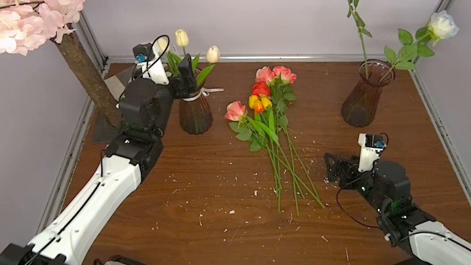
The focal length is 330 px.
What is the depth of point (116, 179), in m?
0.521
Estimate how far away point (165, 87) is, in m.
0.667
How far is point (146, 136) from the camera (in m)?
0.595
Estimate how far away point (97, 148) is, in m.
1.014
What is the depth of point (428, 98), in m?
1.174
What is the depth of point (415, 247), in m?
0.598
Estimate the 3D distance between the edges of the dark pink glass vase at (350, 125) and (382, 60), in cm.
22.6
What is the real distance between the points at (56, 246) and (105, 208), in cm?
7.9
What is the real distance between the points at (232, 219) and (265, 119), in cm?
30.9
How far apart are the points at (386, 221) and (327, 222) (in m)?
0.228
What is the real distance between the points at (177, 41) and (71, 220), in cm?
52.2
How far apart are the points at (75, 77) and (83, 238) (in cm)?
53.3
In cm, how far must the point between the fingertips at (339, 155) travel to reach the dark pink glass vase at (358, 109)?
20.3
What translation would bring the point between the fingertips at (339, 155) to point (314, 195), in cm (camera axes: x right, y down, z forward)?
-6.2, 11.1, 1.2
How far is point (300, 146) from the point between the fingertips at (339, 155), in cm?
14.9
